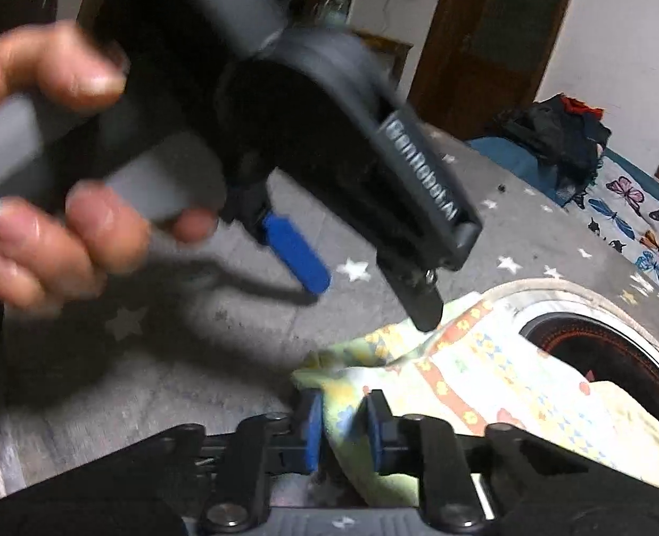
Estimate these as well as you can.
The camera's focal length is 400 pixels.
**Is the point at [396, 451] located more distant from the camera compared to the point at [351, 208]? True or false?**
false

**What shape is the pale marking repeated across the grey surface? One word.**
Stars

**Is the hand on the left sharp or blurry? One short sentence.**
The hand on the left looks somewhat blurry.

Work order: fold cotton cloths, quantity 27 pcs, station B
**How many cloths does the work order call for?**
27 pcs

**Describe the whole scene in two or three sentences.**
A black gripper with blue pads is at a light, patterned cloth on a grey surface, while a hand holds another black gripper-like tool above it. A round item with a dark center sits partly under the cloth on the right. Behind are a pile of dark fabric, a butterfly-print fabric and a brown door.

**In terms of depth, which comes first from the camera: the flowery cloth at [493, 388] or the point at [557, 193]?**
I'd say the flowery cloth at [493, 388].

**In terms of distance to the camera, which is greater: the point at [529, 386] or the point at [349, 0]?**
The point at [349, 0] is further.

